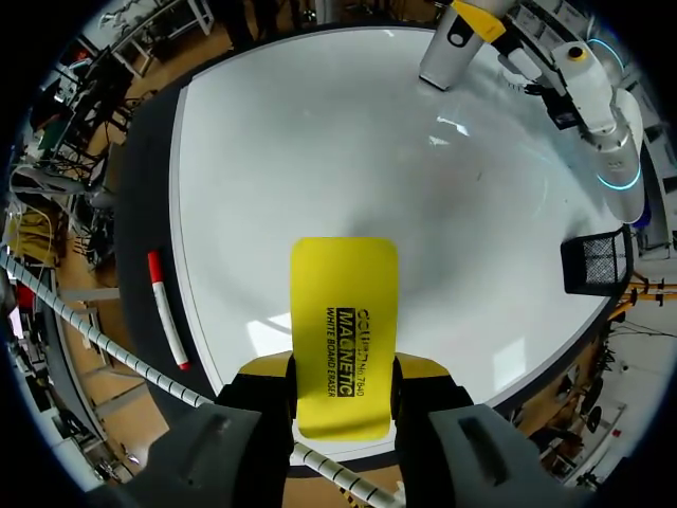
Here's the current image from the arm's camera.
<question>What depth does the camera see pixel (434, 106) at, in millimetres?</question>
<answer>Its depth is about 205 millimetres.</answer>
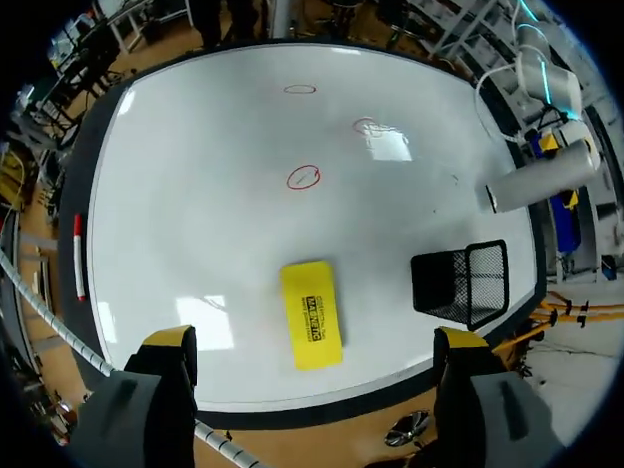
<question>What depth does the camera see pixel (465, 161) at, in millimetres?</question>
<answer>Its depth is about 284 millimetres.</answer>
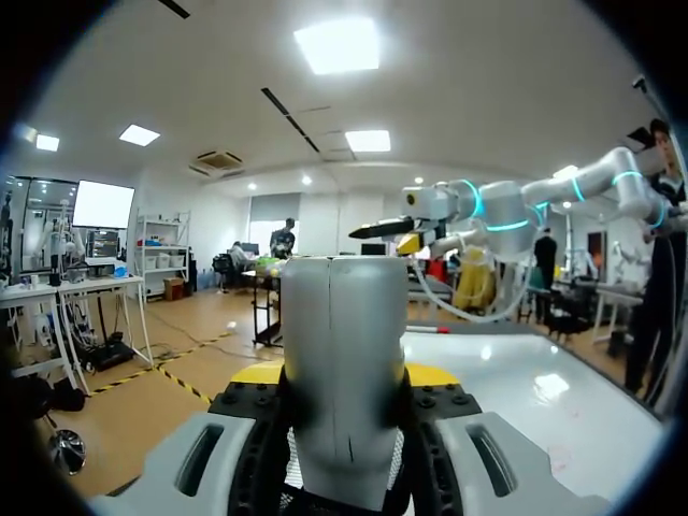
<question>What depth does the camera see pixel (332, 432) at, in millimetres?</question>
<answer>Its depth is about 73 millimetres.</answer>
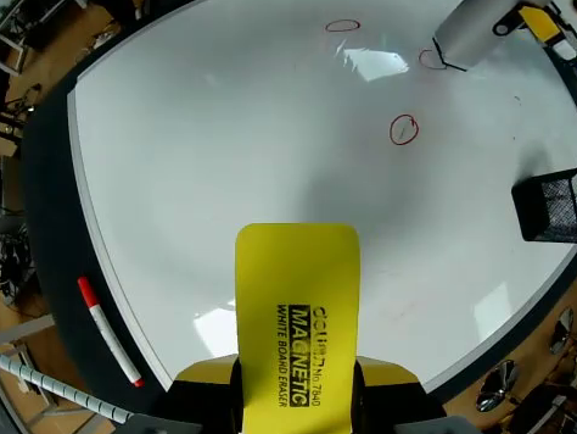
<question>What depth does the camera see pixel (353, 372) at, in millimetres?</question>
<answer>Its depth is about 83 millimetres.</answer>
